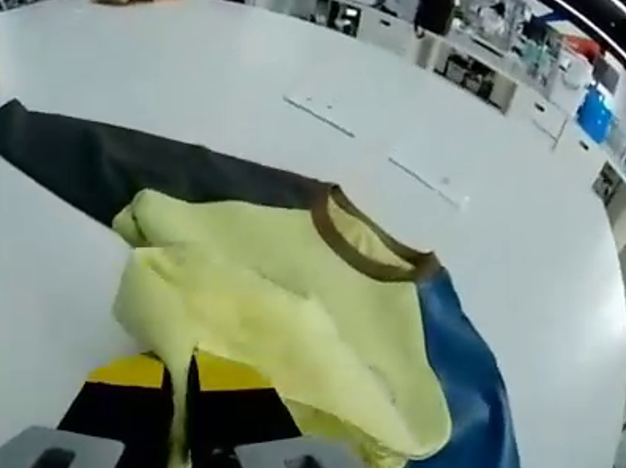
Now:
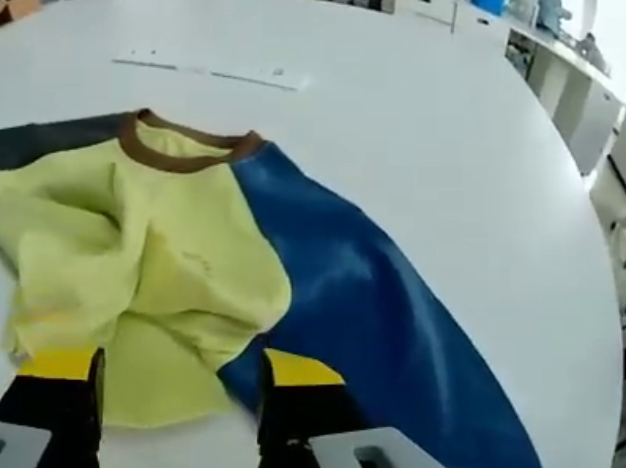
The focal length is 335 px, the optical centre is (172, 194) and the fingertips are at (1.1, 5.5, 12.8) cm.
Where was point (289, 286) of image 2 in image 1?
[450, 426]
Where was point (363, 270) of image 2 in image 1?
[485, 416]
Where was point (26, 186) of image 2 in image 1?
[203, 228]
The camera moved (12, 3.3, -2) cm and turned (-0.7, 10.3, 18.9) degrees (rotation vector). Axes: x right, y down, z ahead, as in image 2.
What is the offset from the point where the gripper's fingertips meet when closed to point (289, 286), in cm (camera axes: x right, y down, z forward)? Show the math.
Match in image 1: (450, 426)
Lens distortion: too large to triangulate
Estimated depth ≈ 16.2 cm
Right of the camera ≈ 6.0 cm
Down from the camera ≈ 4.7 cm
From the fingertips = (right, down, depth) - fingertips = (6.0, 4.7, 16.2) - (1.1, 5.5, 12.8) = (4.9, -0.8, 3.4) cm
Between the fingers? no
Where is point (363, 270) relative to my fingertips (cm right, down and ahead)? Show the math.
Match in image 1: (485, 416)
Lens distortion: too large to triangulate
Estimated depth ≈ 18.0 cm
Right of the camera ≈ 11.8 cm
Down from the camera ≈ 4.7 cm
From the fingertips = (right, down, depth) - fingertips = (11.8, 4.7, 18.0) - (1.1, 5.5, 12.8) = (10.7, -0.8, 5.2) cm
Between the fingers? no
